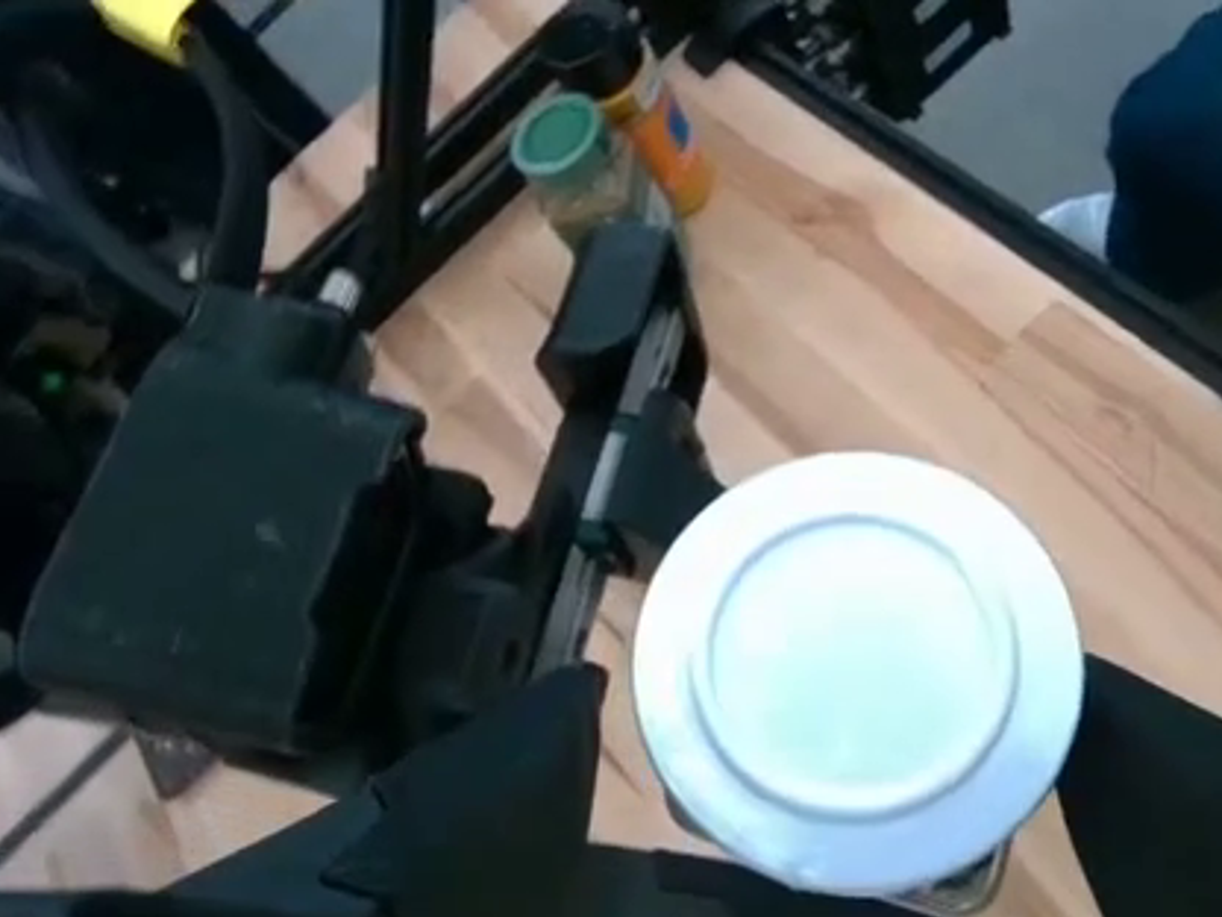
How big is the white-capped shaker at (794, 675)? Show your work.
True span ≈ 4.4 cm
Edges: (633, 675), (1085, 675)
Apparent span = 1085 − 633 = 452 px
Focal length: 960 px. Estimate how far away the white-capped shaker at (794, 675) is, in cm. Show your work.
Depth = focal length × true span / apparent span = 960 × 4.4 / 452 = 9.3 cm
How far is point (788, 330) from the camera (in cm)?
47.2
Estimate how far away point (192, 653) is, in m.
0.111
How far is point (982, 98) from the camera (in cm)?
136.4
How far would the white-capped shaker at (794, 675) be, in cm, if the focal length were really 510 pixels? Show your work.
Depth = focal length × true span / apparent span = 510 × 4.4 / 452 = 5.0 cm
